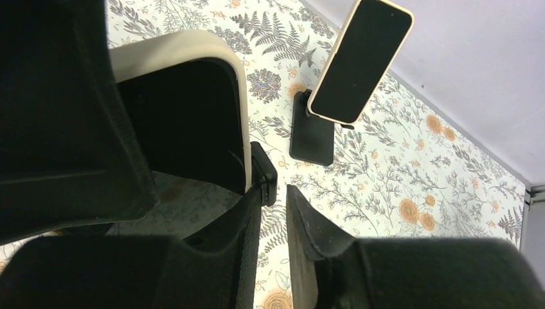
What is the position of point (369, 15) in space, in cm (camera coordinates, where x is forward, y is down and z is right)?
(30.5, -15.7, 10.4)

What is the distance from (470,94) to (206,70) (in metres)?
0.617

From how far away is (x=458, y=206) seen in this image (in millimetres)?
498

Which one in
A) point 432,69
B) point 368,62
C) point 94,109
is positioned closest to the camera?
point 94,109

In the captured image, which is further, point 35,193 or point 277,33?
point 277,33

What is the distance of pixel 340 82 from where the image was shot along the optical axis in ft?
1.141

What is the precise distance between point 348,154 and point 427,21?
0.274 metres

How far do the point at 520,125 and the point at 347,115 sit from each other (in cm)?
41.3

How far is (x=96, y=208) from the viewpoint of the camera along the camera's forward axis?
0.083m

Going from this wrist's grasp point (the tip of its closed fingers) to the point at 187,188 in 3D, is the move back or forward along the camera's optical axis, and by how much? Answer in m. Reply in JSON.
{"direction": "forward", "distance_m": 0.195}

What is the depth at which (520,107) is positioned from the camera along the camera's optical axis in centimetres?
50.9

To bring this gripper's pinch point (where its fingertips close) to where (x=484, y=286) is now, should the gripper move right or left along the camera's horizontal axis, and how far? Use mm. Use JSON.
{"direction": "right", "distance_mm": 25}

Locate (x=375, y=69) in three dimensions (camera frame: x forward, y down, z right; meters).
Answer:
(0.342, -0.108, 0.123)

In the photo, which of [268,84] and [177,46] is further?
[268,84]

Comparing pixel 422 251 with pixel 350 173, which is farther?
pixel 350 173

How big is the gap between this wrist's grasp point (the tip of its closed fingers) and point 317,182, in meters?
0.272

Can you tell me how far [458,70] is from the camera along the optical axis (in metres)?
0.514

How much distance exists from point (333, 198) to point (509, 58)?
38.1 centimetres

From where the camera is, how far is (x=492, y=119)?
552 millimetres

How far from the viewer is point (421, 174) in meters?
0.491

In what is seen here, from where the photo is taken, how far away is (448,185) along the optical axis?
50.6 cm

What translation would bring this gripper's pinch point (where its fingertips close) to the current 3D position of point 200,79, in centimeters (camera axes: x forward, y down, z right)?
(-6.6, -4.2, -2.1)

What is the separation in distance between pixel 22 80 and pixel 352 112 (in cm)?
36.0

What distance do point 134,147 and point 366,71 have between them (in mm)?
326

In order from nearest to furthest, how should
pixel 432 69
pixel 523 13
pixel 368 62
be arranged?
pixel 368 62 < pixel 523 13 < pixel 432 69

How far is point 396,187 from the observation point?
18.18 inches

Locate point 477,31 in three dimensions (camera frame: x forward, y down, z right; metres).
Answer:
(0.451, -0.207, 0.333)
